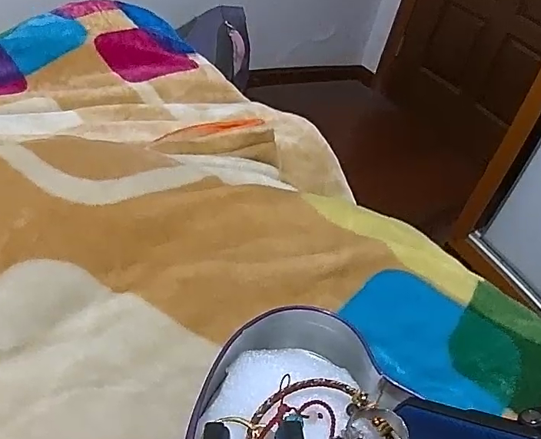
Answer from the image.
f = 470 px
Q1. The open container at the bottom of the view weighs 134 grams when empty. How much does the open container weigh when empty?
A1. 134 grams

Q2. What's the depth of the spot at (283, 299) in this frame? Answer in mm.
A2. 234 mm

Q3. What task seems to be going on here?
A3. Handling jewelry in a box

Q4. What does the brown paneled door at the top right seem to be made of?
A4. Wood

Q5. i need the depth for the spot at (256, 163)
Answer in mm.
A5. 413 mm

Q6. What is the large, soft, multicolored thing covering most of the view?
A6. It is a blanket spread over a bed.

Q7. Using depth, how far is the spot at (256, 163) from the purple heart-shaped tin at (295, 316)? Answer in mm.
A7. 237 mm

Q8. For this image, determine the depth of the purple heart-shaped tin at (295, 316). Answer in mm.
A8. 194 mm

